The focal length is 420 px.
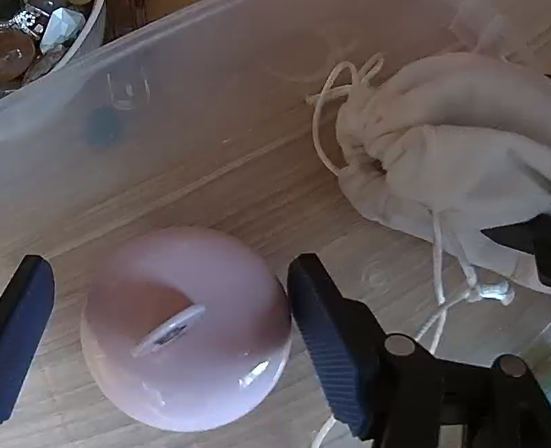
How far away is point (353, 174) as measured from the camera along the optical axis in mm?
132

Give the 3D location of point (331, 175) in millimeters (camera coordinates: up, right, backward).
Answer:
(18, 21, -158)

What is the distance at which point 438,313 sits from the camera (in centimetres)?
14.7

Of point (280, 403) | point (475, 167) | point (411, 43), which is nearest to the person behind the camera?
point (475, 167)

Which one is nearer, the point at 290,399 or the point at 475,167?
the point at 475,167

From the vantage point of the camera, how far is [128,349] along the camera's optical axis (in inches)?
3.86

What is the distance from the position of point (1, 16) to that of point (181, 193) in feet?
0.298

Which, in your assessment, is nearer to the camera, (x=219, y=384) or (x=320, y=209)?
(x=219, y=384)

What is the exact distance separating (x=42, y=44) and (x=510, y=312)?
199 mm

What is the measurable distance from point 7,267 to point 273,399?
0.373 ft

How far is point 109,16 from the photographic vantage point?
0.434ft

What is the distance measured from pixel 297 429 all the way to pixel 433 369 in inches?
2.97

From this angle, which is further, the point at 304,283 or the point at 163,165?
the point at 163,165

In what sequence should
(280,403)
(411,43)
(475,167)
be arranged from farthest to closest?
(411,43) → (280,403) → (475,167)

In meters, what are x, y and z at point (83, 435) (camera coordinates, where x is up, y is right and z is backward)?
(-0.081, -0.064, -0.130)

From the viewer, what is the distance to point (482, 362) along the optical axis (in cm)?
14.4

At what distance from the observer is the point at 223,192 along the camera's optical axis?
15.4 centimetres

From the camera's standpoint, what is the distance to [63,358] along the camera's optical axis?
136 mm

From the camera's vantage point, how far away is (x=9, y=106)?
81mm

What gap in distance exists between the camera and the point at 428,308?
14.8 centimetres

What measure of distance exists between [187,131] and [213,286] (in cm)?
7.0

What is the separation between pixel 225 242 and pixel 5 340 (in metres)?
0.062

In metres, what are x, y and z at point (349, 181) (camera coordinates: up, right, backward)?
(0.013, 0.024, -0.134)
